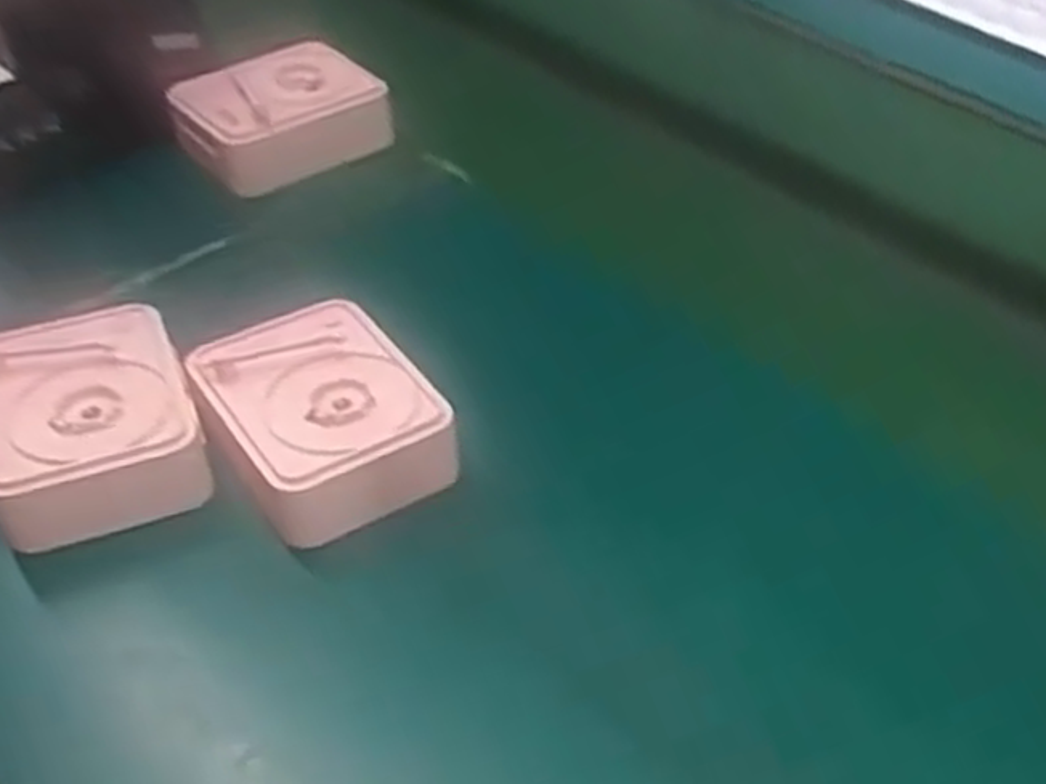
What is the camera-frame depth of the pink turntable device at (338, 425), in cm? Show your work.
Edges: (280, 315), (376, 523)
True size across the line of sight ≈ 11.8 cm
Size in pixels = sqrt((376 - 280)^2 + (523 - 315)^2) = 229 px
Focal length ≈ 1190 px
Distance from the camera = focal length * true size / size in pixels = 1190 * 11.8 / 229 = 61.3 cm
